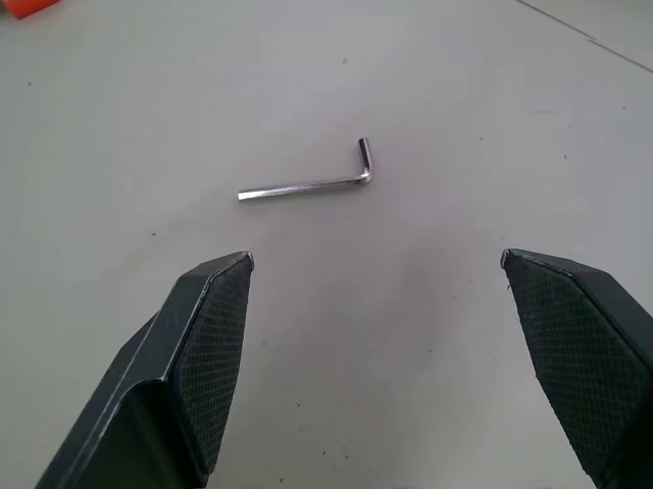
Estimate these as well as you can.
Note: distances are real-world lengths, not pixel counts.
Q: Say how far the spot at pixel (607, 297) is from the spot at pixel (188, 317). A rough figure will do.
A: 7 cm
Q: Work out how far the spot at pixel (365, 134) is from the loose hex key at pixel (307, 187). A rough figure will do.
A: 5 cm
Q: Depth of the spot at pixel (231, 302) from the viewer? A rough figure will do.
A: 8 cm
